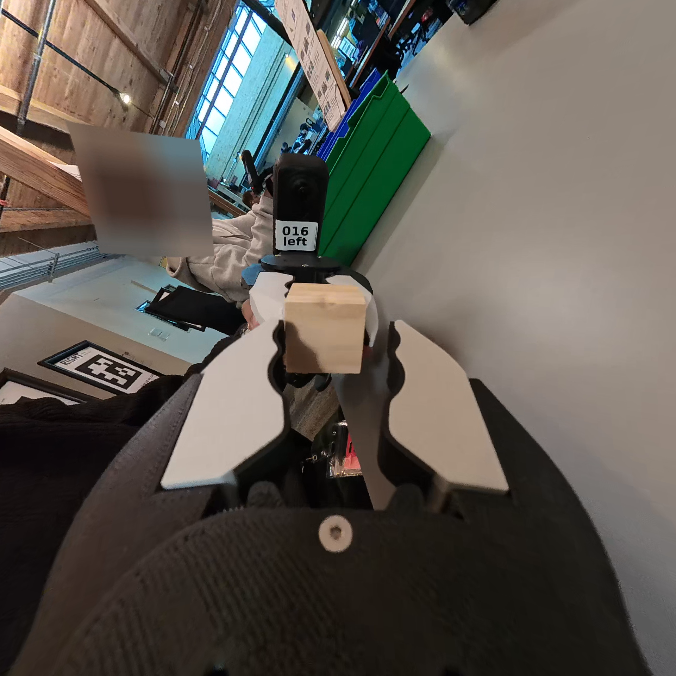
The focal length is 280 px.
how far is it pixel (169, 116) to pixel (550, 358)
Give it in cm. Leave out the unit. 664.1
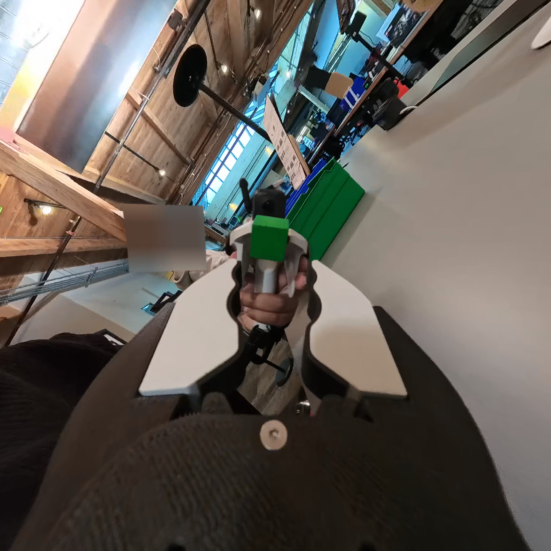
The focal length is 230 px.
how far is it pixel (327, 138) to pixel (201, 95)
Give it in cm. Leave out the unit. 261.3
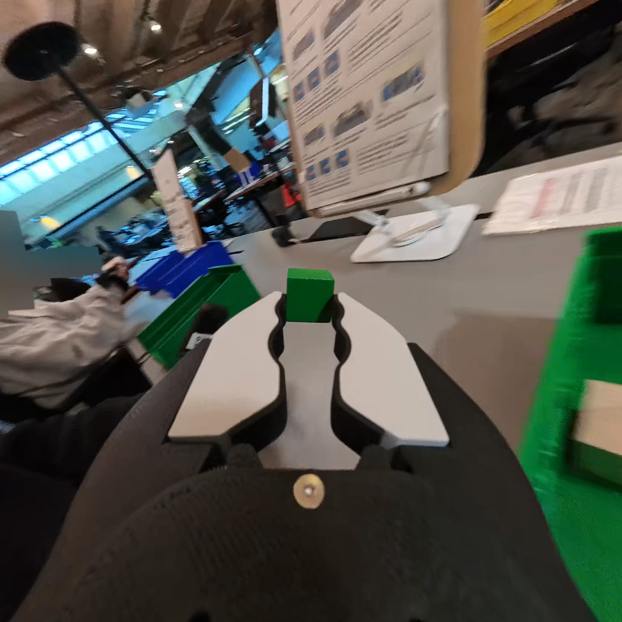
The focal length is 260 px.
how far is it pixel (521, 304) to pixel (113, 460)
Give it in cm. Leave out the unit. 40.3
